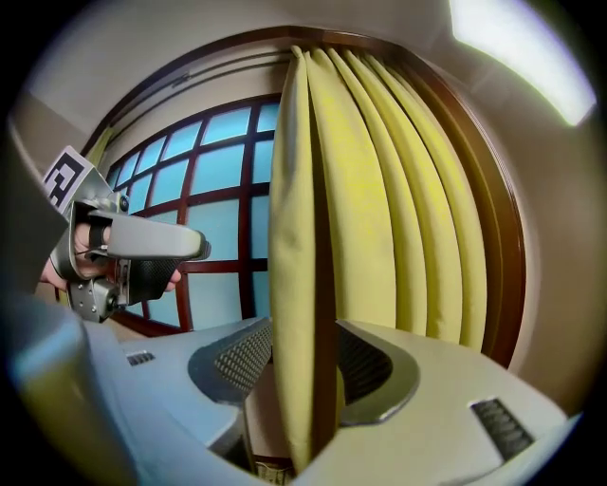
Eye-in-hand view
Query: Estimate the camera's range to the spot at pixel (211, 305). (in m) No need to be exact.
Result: 0.42 meters
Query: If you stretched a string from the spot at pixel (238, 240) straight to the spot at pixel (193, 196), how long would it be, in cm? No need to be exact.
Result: 28 centimeters
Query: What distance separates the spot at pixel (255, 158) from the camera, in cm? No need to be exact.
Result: 48 centimeters
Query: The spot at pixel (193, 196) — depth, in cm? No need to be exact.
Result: 46 centimeters
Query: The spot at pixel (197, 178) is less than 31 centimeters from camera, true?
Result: no
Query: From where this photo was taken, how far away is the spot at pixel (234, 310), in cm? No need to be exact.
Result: 42 centimeters
